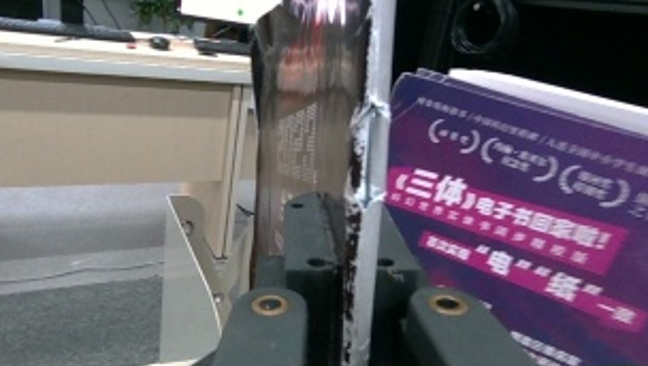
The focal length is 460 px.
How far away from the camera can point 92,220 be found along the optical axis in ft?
6.131

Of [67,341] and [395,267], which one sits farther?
[67,341]

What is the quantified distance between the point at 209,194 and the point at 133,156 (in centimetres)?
39.4

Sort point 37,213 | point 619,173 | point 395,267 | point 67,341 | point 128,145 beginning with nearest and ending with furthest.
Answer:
point 395,267, point 619,173, point 67,341, point 128,145, point 37,213

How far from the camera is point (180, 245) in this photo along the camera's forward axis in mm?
229

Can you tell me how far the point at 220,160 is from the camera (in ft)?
5.234

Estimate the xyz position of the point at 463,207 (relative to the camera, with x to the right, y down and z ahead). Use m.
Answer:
(0.078, 0.014, 0.265)

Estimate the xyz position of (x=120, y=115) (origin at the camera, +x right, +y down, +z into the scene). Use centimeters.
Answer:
(-60.7, -20.1, 134.7)

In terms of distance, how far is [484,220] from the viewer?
25.6 centimetres

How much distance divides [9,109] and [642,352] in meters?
1.417

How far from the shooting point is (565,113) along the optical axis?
237 mm

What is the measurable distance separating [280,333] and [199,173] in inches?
61.70

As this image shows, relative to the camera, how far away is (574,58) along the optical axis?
112.2cm

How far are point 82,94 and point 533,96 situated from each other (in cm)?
129.5

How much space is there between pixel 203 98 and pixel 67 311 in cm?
78.0

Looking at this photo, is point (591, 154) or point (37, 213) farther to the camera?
point (37, 213)

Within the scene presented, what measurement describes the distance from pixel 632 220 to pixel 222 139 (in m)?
1.445

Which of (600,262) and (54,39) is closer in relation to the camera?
(600,262)

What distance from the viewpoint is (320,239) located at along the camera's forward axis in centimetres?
9.2

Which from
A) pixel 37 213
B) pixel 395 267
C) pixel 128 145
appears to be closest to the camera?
pixel 395 267

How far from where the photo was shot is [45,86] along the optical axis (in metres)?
1.212

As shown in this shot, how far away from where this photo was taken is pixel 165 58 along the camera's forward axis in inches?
53.98

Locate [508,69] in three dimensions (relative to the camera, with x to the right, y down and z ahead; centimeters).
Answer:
(48.0, -29.8, 125.1)
